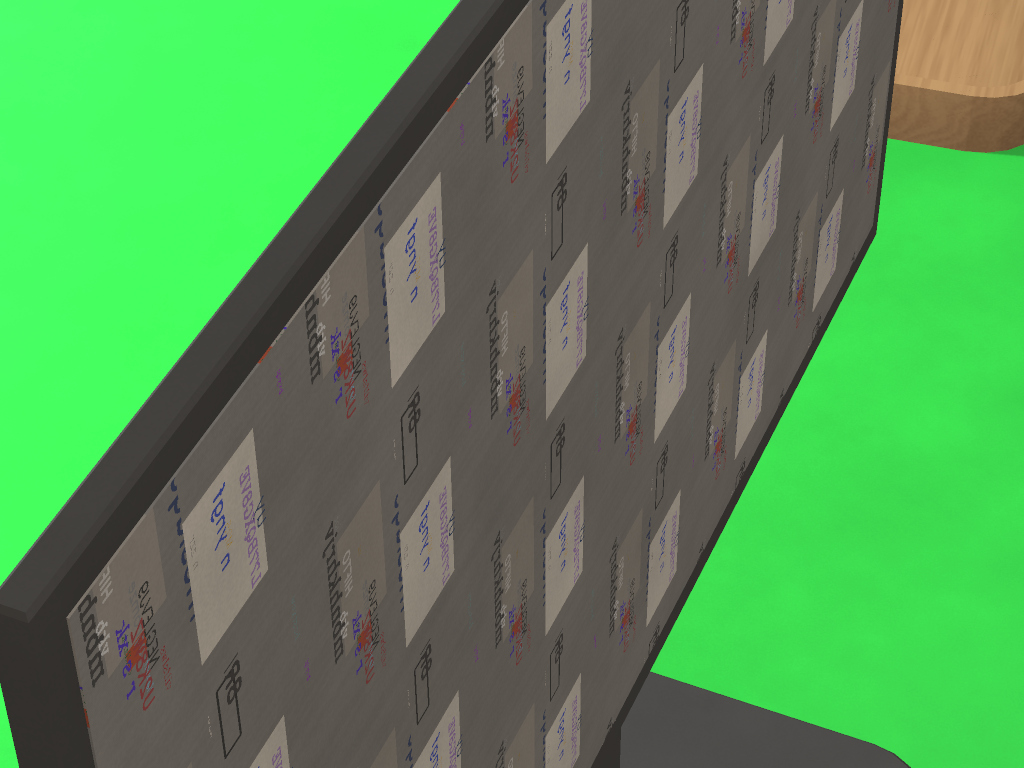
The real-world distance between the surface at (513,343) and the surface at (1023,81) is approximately 25 inches.
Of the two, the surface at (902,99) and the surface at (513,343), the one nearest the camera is the surface at (513,343).
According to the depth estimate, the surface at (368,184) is 18 inches from the camera.
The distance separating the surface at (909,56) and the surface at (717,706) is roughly 17 inches.
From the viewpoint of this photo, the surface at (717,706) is 36 inches away.
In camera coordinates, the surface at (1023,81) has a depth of 45 inches.
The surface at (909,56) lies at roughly 47 inches from the camera.
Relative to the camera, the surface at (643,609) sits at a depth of 30 inches.
